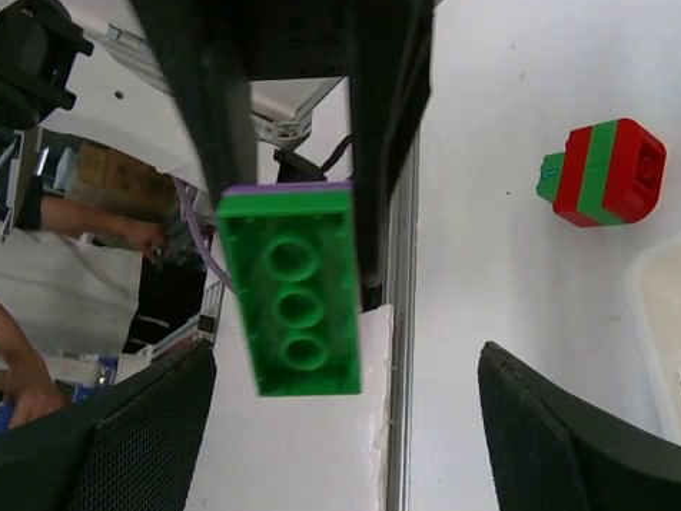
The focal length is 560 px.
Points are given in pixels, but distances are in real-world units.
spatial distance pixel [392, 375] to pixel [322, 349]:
15.3 inches
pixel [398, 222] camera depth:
24.0 inches
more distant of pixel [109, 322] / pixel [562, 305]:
Pixel [109, 322]
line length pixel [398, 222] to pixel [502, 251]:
6.6 inches
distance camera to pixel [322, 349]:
6.3 inches
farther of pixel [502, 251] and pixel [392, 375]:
Pixel [392, 375]
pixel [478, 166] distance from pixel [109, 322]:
43.8 inches
